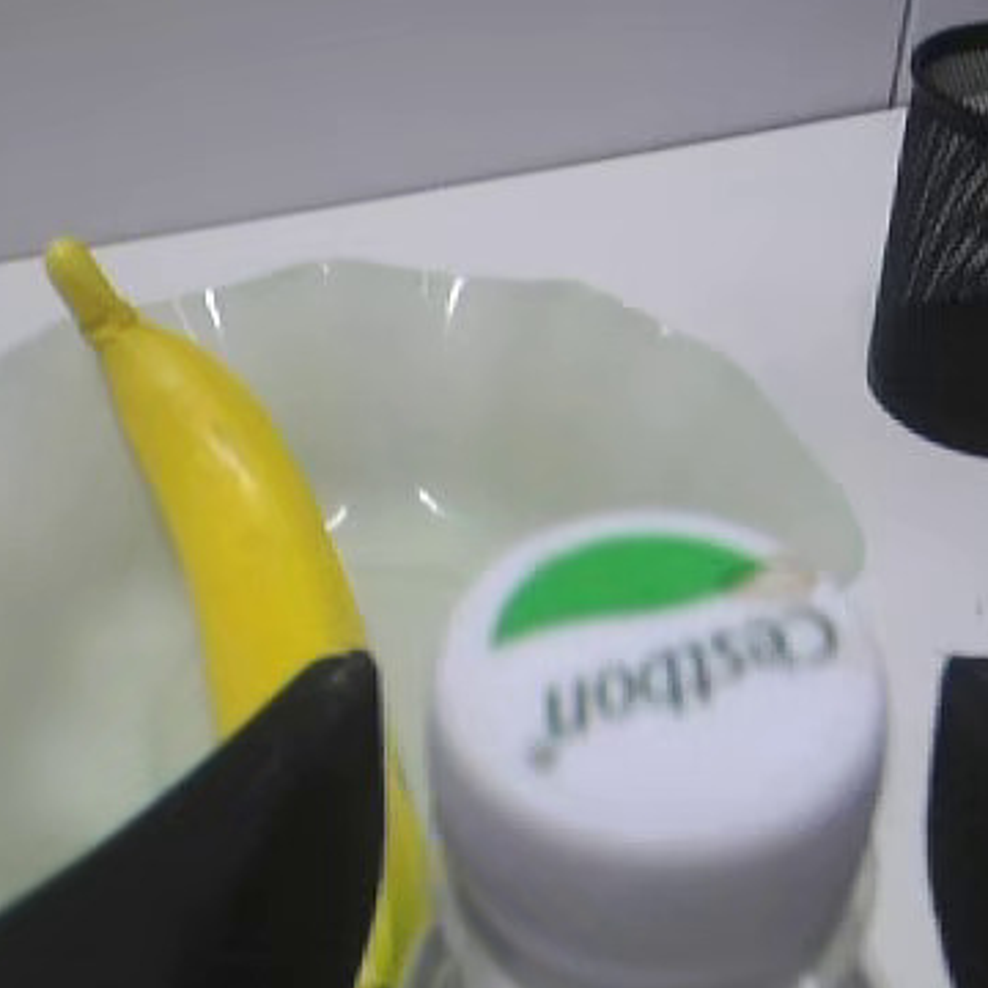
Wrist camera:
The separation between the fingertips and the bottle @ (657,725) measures 3cm.
